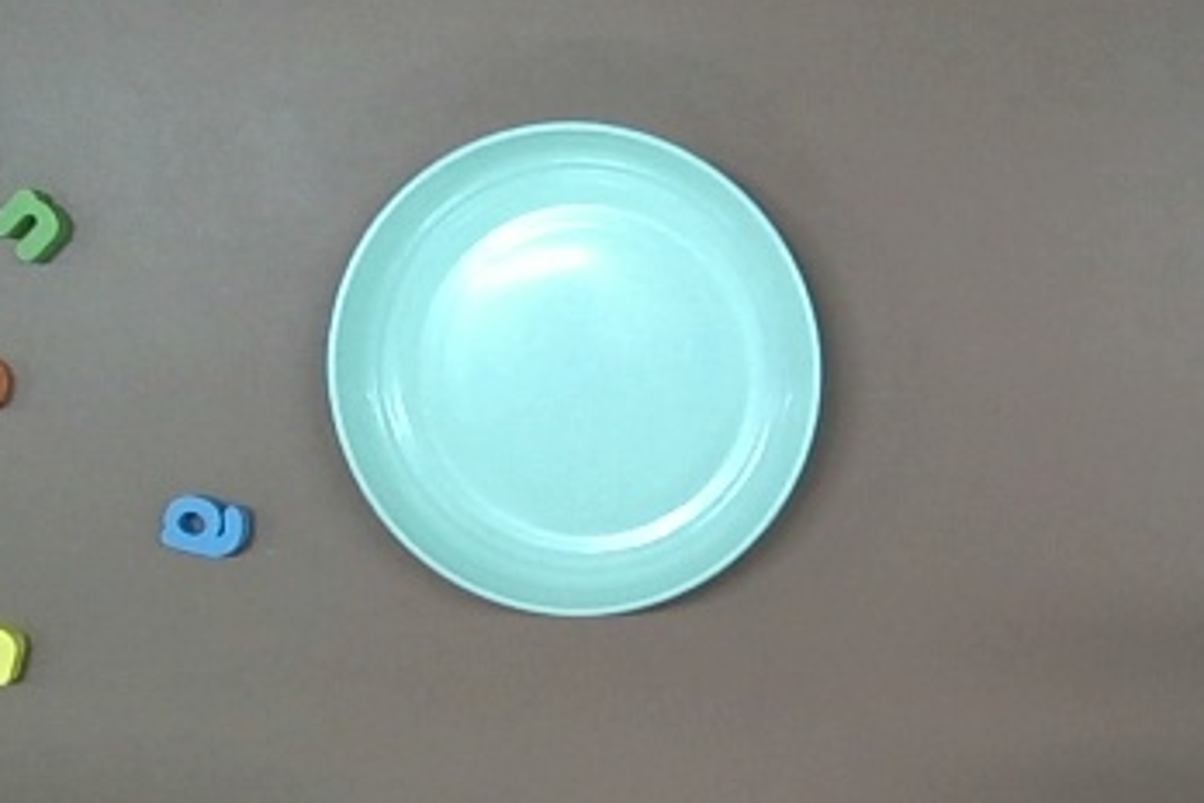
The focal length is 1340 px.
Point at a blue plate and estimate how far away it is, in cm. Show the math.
Location: (572, 320)
Edges: (330, 370), (818, 370)
Size in pixels = 818 - 330 = 488 px
Real size ~ 19.8 cm
Depth = focal length * real size / size in pixels = 1340 * 19.8 / 488 = 54.4 cm
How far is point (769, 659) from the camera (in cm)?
58.1
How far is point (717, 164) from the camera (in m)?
0.557
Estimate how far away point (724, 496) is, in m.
0.563
